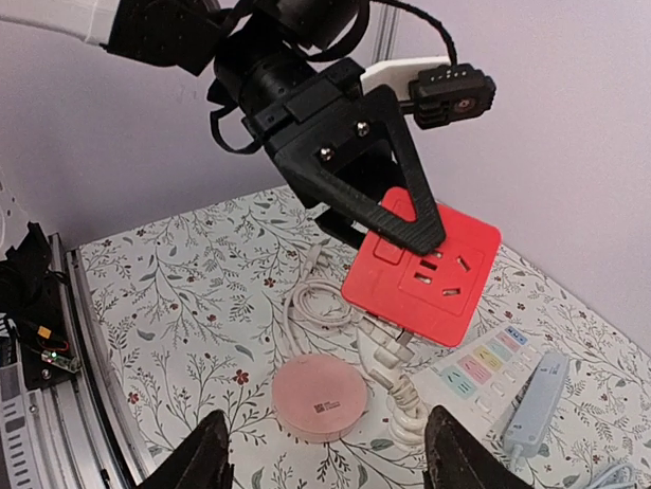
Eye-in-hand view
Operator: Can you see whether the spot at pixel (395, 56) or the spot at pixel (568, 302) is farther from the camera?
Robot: The spot at pixel (395, 56).
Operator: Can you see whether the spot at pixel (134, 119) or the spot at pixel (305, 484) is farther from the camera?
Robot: The spot at pixel (134, 119).
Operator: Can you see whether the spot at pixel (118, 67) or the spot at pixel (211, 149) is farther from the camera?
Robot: The spot at pixel (211, 149).
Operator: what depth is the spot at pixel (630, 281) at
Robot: Approx. 48.5 centimeters.
